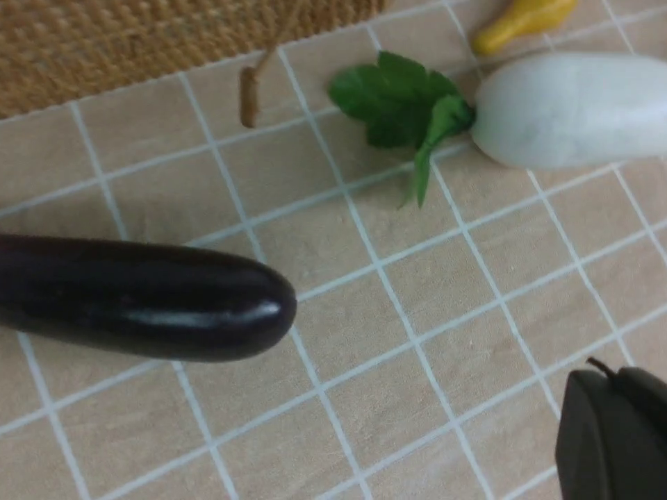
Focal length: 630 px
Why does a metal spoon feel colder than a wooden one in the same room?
Metal conducts heat away from your hand faster than wood does.
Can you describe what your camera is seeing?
I see a shiny dark purple eggplant, a white vegetable with green leaves, a yellow object and part of a woven item on a tan surface with a pale grid, with a dark shape at the lower right.
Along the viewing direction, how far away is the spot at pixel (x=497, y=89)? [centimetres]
27.7 cm or so.
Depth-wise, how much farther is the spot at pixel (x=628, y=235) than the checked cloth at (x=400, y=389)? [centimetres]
Looks like 4.4 cm.
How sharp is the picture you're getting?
It's a bit soft and grainy, though the main shapes are still easy to make out.
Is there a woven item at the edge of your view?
Yes, there is.
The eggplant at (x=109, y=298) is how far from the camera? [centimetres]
About 21.5 cm.
